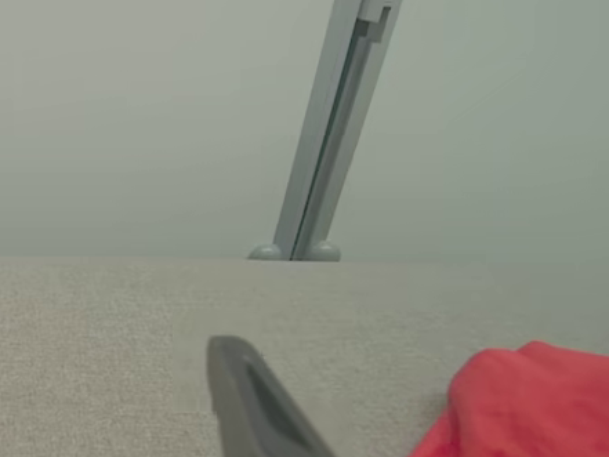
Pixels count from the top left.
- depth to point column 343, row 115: 79.0 centimetres
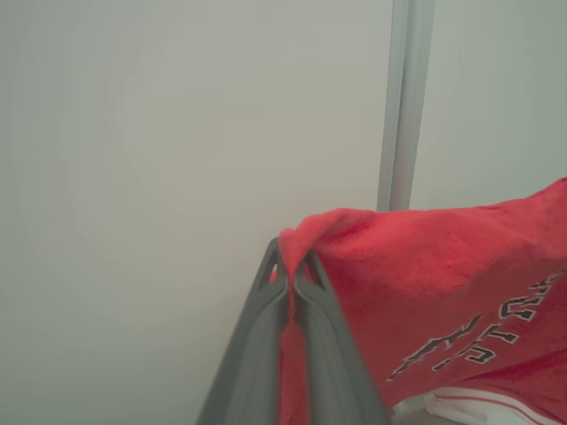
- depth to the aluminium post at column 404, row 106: 45.0 centimetres
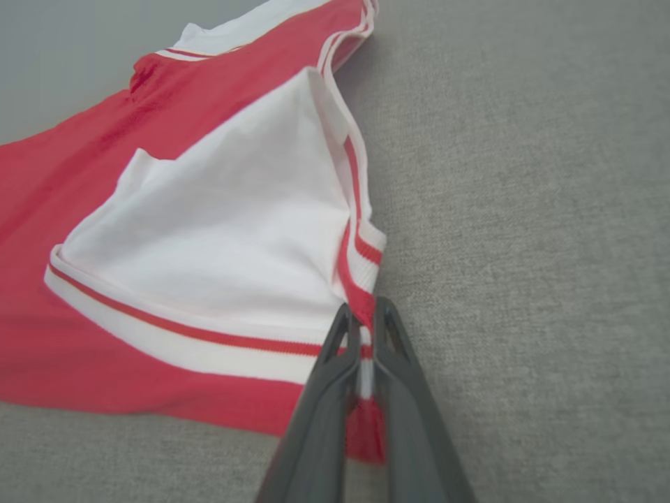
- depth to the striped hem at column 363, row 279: 10.0 centimetres
